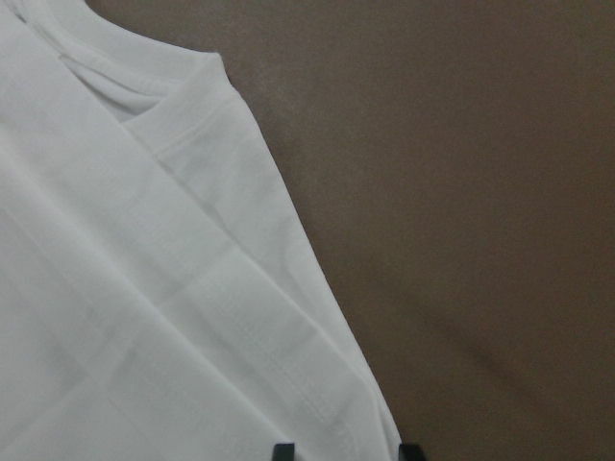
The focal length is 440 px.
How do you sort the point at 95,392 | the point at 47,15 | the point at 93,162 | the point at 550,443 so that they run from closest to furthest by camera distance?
1. the point at 550,443
2. the point at 95,392
3. the point at 93,162
4. the point at 47,15

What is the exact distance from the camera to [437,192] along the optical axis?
0.588 feet

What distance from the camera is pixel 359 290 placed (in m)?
0.171

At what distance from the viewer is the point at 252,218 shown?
0.183m

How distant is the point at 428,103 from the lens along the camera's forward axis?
19.1 cm

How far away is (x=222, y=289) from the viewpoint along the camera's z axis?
0.176 m

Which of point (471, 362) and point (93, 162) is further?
point (93, 162)

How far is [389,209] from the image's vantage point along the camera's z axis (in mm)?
179

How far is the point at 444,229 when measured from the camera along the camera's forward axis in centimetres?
17.4

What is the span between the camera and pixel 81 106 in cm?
20.5

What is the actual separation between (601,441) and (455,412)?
0.047 metres

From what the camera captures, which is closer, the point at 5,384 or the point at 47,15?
the point at 5,384

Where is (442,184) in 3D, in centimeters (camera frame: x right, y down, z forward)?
(5.4, -1.8, 18.0)

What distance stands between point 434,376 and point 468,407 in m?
0.015

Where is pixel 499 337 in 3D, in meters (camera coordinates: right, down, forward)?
(0.069, 0.039, 0.161)

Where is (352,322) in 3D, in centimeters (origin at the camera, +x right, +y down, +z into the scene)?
(1.6, 3.5, 16.8)

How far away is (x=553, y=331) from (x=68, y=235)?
19.2 centimetres

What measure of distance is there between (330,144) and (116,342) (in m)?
0.117

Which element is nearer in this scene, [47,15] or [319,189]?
[319,189]

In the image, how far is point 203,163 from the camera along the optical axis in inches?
7.44

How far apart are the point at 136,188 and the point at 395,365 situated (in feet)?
0.414

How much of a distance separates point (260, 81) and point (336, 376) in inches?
5.21

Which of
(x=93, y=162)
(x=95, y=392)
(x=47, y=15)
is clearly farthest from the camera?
(x=47, y=15)
